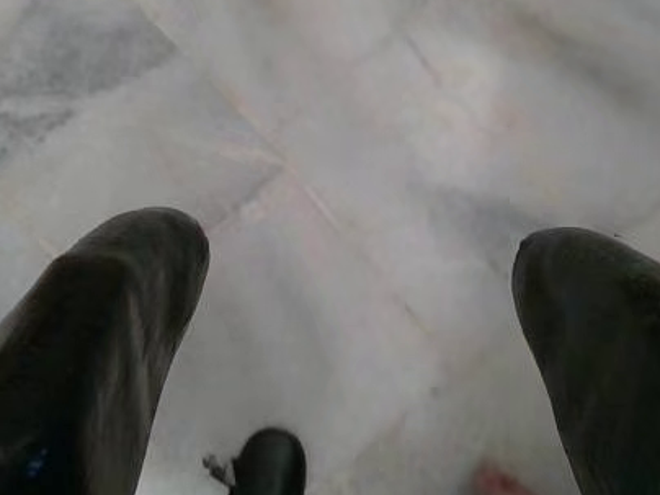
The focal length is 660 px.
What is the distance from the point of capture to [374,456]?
0.665 m

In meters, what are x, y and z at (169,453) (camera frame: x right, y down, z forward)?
(-0.161, 0.205, 0.659)

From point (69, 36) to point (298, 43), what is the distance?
255 mm

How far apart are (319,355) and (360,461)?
11.1 centimetres

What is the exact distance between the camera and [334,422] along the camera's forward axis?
0.667 metres

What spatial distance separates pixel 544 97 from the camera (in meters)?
0.696

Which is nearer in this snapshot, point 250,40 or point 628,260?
point 628,260

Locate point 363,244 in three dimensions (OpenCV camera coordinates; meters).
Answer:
(0.035, -0.004, 0.682)

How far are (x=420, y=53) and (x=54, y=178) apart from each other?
0.419 meters

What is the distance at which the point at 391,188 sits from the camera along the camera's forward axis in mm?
686

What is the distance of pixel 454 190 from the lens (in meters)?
0.686

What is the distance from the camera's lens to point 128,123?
0.690 m

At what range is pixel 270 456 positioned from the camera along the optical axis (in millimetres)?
647

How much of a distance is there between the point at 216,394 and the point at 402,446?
194 millimetres

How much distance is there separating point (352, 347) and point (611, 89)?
0.392 m

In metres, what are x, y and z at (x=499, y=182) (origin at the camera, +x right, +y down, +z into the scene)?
(0.178, -0.069, 0.688)

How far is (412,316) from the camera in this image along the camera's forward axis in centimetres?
67.8

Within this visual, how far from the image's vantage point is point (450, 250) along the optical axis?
0.682 m

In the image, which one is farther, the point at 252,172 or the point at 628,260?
the point at 252,172

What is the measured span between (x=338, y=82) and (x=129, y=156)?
23.9 cm
